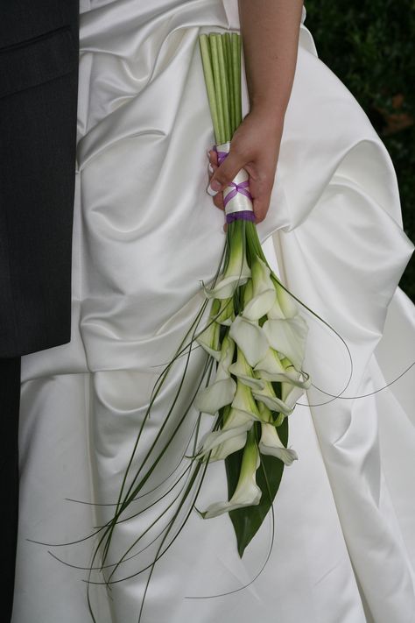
In the comparison of the calla lily bouquet at (x=248, y=331) and the white satin ribbon wrap at (x=239, y=197), the larger is the calla lily bouquet.
Side to side, the width of the white satin ribbon wrap at (x=239, y=197) is about 0.1 feet.
The distance from the green flower stem at (x=209, y=82) to the calla lily bouquet at (x=248, y=331) is 1.1 feet.
